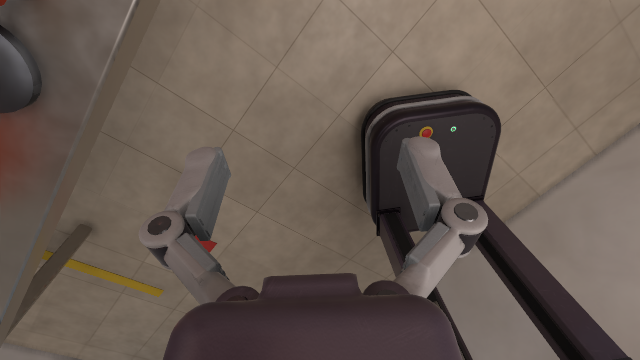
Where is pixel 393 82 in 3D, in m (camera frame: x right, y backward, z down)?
(0.300, -1.193, -0.398)

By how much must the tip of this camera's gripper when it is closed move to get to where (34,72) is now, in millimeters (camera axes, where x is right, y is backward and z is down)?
(-272, -162, -94)

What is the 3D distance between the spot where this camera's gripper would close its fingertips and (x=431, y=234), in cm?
5.7

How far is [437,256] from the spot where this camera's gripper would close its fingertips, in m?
0.062

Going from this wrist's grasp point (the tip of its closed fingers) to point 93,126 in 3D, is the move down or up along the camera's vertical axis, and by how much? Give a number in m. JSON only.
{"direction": "up", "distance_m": 0.053}

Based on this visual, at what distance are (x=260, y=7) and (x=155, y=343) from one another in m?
2.211

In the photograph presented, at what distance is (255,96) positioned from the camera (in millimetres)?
1172

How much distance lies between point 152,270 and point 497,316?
185.7 cm

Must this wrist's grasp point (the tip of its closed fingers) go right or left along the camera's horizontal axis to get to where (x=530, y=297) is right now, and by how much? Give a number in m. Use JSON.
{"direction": "right", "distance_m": 0.637}

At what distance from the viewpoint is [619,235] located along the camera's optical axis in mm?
1265

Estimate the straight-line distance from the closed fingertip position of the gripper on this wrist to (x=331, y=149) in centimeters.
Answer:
122.2

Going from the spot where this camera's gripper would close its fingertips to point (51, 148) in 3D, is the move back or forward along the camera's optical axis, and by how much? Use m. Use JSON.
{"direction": "forward", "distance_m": 0.212}

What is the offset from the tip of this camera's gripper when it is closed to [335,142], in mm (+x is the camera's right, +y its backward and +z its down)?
(73, -1196, -159)

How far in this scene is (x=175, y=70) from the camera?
43.01 inches

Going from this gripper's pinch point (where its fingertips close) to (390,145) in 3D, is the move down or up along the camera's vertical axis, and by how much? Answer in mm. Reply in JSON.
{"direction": "up", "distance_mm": 113}

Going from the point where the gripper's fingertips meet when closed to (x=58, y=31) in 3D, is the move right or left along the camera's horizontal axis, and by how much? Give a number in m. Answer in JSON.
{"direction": "left", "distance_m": 0.240}

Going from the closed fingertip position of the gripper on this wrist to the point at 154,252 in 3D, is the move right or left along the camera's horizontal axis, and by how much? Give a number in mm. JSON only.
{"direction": "left", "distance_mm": 46}

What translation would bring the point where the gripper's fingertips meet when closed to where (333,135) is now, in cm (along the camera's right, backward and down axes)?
(6.3, -117.7, -18.7)

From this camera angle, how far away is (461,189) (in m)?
1.182

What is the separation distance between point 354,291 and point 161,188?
4.911 feet
